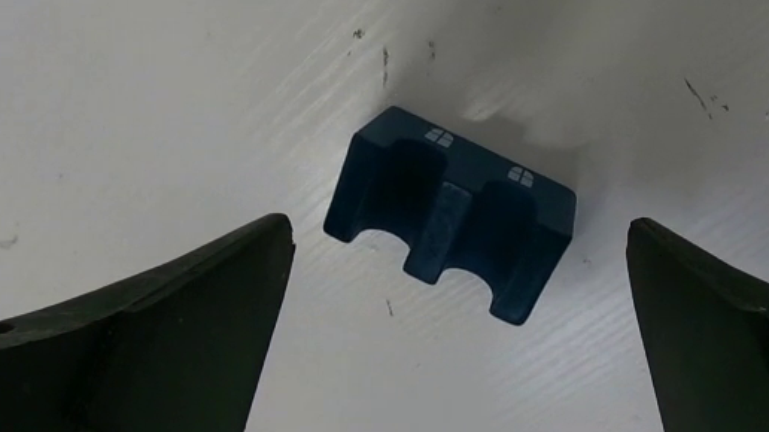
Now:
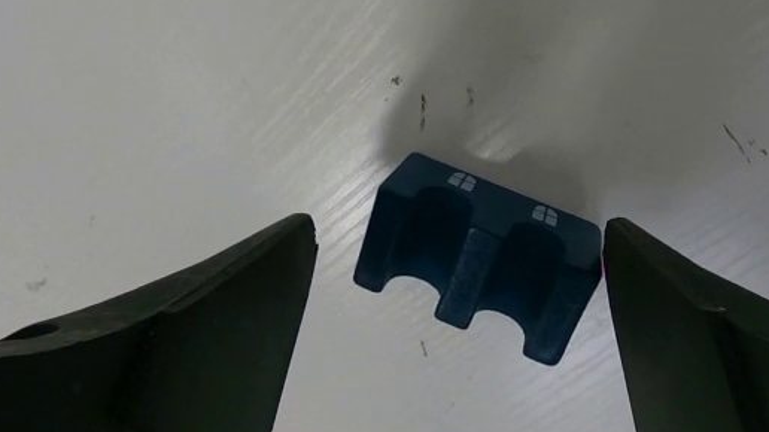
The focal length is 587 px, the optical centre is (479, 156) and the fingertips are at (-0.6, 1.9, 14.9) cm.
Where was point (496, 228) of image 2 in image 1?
[469, 184]
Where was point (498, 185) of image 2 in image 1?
[475, 143]
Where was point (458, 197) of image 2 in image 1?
[433, 151]
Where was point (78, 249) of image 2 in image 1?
[48, 207]
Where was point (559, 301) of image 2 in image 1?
[528, 262]
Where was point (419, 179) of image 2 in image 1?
[395, 131]
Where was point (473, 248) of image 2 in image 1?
[445, 203]
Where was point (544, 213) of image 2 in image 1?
[520, 175]
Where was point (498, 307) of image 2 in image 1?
[467, 266]
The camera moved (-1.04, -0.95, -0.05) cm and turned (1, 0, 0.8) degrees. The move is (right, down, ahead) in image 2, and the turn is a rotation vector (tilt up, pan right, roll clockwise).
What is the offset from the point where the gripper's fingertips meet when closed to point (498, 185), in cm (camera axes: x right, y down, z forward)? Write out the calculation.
In image 1: (475, 143)
Lens distortion: small
Corrected for the turn = (475, 143) rotated by (-1, 0, -0.8) degrees = (475, 153)
Parallax in y = 153 - 185 = -32 px
Pixels from centre = 153 - 156 = -3 px
Depth = (focal length · move down - pixels from centre · move ahead) / parallax = (587 · (-0.95) - (-3) · (-0.05)) / (-32) = (-557.65 - 0.15) / (-32) = -557.8 / (-32) = 17.4 cm
Right of the camera = (x - centre x) · depth / focal length = (498 - 479) · 17.4 / 587 = 0.6 cm
Down from the camera = (y - centre y) · depth / focal length = (185 - 156) · 17.4 / 587 = 0.9 cm
From the fingertips = (right, down, depth) - fingertips = (0.6, 0.9, 17.4) - (-0.6, 1.9, 14.9) = (1.2, -1.0, 2.5) cm
Between the fingers? no
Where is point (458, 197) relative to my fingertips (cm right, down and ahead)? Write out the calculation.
In image 1: (433, 151)
Lens distortion: small
Corrected for the turn = (433, 151) rotated by (-1, 0, -0.8) degrees = (433, 162)
Parallax in y = 162 - 197 = -35 px
Pixels from centre = 162 - 156 = 6 px
Depth = (focal length · move down - pixels from centre · move ahead) / parallax = (587 · (-0.95) - 6 · (-0.05)) / (-35) = (-557.65 - (-0.3)) / (-35) = -557.35 / (-35) = 15.9 cm
Right of the camera = (x - centre x) · depth / focal length = (458 - 479) · 15.9 / 587 = -0.6 cm
Down from the camera = (y - centre y) · depth / focal length = (197 - 156) · 15.9 / 587 = 1.1 cm
From the fingertips = (right, down, depth) - fingertips = (-0.6, 1.1, 15.9) - (-0.6, 1.9, 14.9) = (0.0, -0.8, 1.0) cm
Between the fingers? maybe
